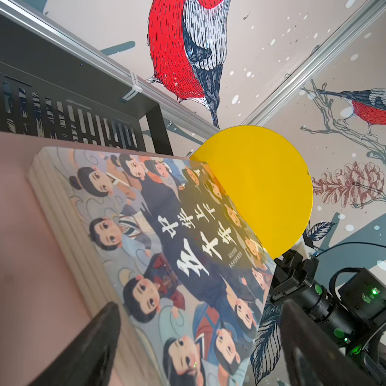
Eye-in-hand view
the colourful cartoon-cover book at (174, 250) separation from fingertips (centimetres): 6.6
